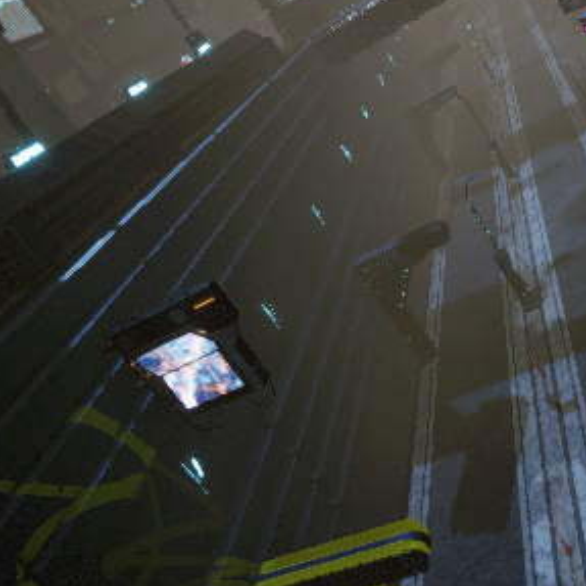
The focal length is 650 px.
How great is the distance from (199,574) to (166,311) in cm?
504

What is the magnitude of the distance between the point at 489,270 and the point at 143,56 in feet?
84.4

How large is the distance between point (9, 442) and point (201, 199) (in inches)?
324

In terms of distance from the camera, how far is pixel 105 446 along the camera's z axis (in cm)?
1240

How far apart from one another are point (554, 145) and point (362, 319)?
18186mm

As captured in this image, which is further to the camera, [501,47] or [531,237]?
[501,47]

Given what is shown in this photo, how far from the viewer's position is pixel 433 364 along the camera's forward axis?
993 inches

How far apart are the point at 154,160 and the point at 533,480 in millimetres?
13355

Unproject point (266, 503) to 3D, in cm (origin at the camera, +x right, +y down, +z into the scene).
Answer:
(-50, 437, 1539)

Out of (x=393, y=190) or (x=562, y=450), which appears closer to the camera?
(x=562, y=450)

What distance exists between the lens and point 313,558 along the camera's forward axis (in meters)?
13.8

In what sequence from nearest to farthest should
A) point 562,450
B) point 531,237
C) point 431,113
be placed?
1. point 562,450
2. point 531,237
3. point 431,113

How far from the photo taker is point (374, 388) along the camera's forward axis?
2158 cm

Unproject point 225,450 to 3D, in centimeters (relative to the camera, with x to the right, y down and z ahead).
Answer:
(-139, 323, 1523)

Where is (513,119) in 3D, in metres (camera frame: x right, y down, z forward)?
(14.44, -11.33, 40.38)

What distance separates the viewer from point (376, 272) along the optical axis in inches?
937

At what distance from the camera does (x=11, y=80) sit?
1803 centimetres

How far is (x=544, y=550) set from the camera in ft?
54.7

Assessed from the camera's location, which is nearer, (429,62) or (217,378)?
(217,378)

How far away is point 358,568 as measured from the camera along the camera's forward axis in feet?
43.1

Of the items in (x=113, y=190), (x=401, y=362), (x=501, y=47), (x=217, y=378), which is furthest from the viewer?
(x=501, y=47)

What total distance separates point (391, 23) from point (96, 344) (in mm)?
22158

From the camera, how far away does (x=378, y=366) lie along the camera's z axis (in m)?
22.4
